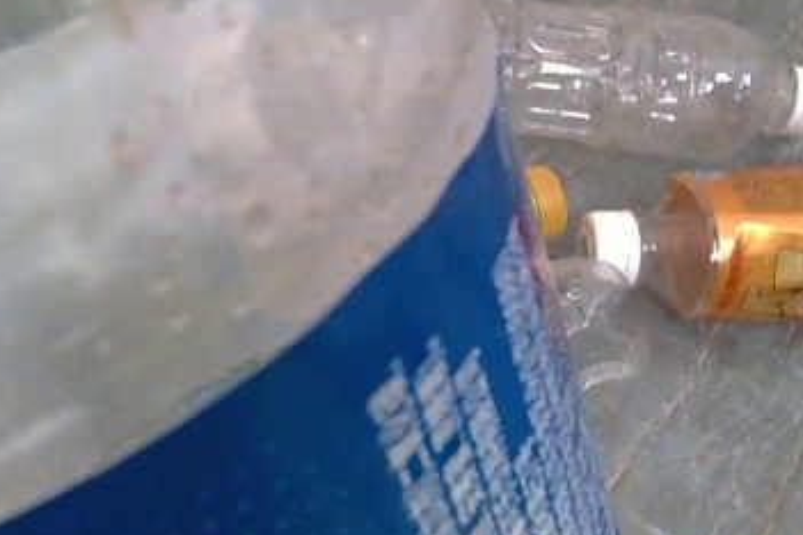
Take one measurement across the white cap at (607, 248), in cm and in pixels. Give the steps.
Actual size ~ 2.2 cm
Edges: (582, 248), (641, 248)
Size in the image = 641 - 582 = 59 px
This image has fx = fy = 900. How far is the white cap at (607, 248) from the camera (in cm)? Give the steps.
Distance from the camera = focal length * actual size / size in the image = 900 * 2.2 / 59 = 33.6 cm
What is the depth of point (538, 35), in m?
0.375
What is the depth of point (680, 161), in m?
0.414
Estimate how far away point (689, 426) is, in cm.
34.1
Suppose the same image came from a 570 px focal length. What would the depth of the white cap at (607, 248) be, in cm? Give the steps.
Distance from the camera = focal length * actual size / size in the image = 570 * 2.2 / 59 = 21.3 cm
